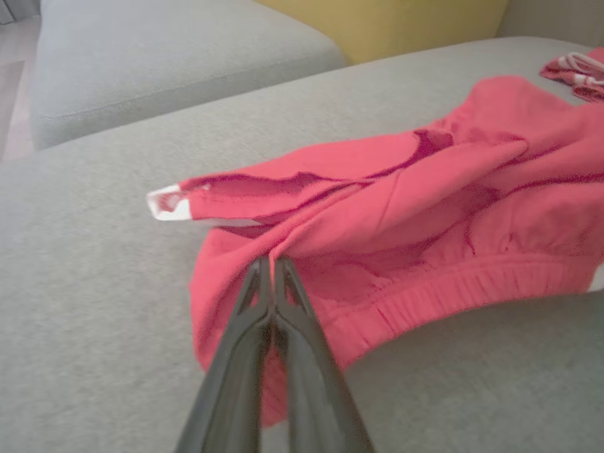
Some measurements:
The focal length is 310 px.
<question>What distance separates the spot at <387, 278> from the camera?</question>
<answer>Its depth is about 122 mm.</answer>
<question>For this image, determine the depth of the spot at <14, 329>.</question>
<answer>About 138 mm.</answer>
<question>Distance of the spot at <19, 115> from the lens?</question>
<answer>1135 mm or so.</answer>
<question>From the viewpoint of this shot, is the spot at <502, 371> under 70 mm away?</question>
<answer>Nope</answer>
